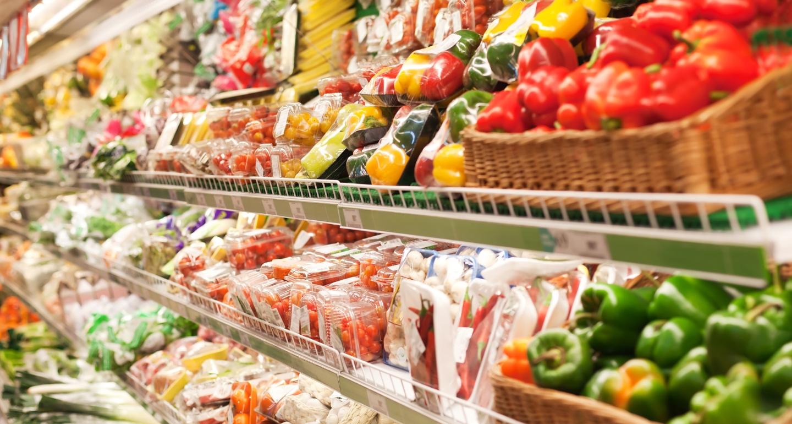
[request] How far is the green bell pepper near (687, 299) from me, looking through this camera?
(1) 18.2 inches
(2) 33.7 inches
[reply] 2
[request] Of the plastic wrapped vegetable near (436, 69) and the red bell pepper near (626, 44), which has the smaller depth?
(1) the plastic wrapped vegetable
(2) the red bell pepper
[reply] 2
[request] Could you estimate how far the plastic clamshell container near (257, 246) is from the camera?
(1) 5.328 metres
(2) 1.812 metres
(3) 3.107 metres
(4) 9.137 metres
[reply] 2
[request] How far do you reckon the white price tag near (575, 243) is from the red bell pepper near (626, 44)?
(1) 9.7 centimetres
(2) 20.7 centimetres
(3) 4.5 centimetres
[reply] 2
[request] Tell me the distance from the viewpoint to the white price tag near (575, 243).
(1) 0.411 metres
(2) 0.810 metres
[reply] 2
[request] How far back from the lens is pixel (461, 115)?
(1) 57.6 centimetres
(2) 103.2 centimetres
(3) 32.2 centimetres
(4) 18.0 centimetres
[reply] 2
